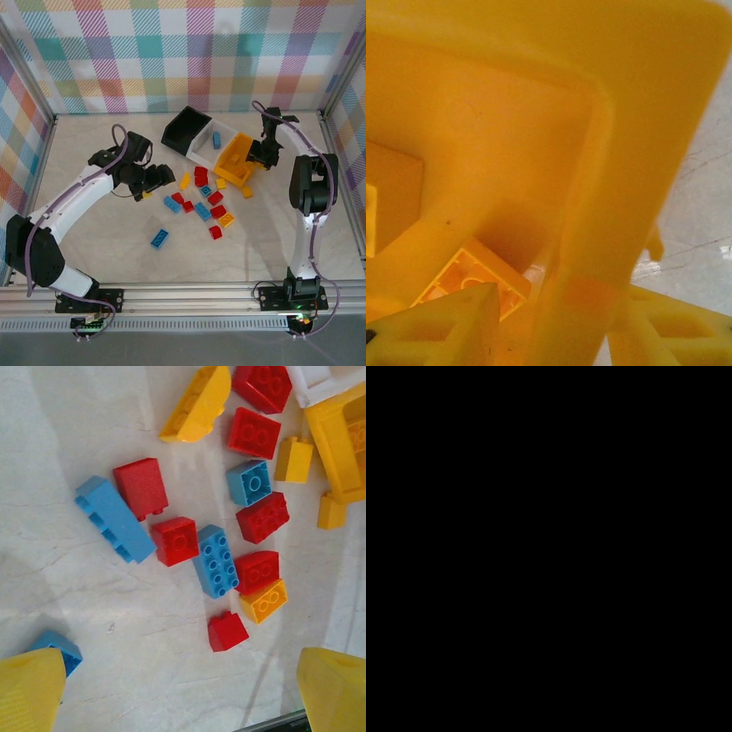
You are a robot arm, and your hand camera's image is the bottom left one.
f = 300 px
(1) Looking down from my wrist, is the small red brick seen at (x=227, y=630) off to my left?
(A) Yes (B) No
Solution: B
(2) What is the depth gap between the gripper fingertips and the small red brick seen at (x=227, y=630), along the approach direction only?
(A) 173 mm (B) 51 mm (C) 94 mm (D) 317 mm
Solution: A
